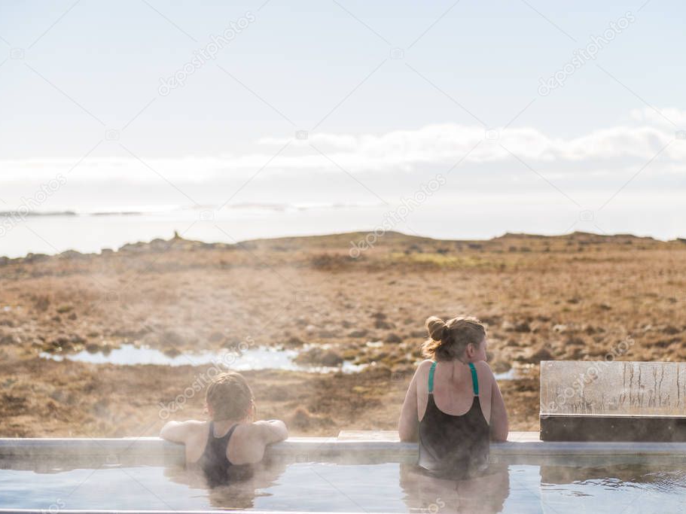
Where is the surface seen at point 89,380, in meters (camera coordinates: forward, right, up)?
(14.28, -4.33, -2.11)

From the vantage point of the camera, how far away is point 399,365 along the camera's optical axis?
15.7 metres

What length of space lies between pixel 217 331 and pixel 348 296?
1004 cm

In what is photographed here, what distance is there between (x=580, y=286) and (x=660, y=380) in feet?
90.7

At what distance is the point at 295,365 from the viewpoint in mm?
16001

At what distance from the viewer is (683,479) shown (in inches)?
211

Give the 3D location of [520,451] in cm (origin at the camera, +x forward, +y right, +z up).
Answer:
(558, 120, -131)

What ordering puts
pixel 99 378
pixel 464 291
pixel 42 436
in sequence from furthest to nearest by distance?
pixel 464 291
pixel 99 378
pixel 42 436

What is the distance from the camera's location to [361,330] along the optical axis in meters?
22.1

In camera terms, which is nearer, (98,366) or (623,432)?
(623,432)

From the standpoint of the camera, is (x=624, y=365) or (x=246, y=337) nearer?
(x=624, y=365)

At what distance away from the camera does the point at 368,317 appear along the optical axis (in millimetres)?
25256

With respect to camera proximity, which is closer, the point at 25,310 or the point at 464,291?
the point at 25,310

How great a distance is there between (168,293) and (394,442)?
1092 inches

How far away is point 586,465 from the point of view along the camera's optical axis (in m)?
5.59

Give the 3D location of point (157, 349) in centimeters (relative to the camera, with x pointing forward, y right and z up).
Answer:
(1882, -418, -209)

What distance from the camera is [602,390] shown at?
19.0 feet

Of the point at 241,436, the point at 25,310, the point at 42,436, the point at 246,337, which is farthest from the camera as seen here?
the point at 25,310

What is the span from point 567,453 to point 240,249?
138 feet

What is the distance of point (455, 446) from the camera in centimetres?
506

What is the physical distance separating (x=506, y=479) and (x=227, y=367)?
33.4 feet

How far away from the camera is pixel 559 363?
5.76 metres

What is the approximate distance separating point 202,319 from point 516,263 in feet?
65.5
